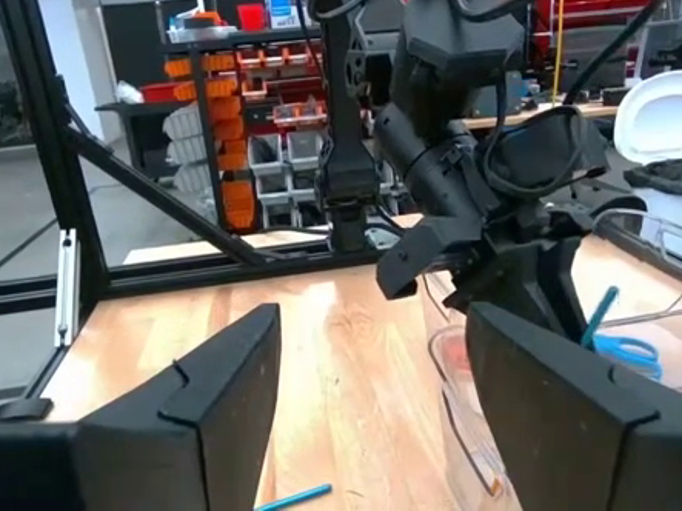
Q1. How far sideways, vertically and forward or back is the blue scissors from the tool tip?
(A) left: 26.7 cm, down: 20.5 cm, forward: 29.8 cm
(B) left: 26.7 cm, up: 20.5 cm, forward: 29.8 cm
(C) right: 26.7 cm, up: 20.5 cm, forward: 29.8 cm
(D) right: 26.7 cm, down: 20.5 cm, forward: 29.8 cm
A1. (D) right: 26.7 cm, down: 20.5 cm, forward: 29.8 cm

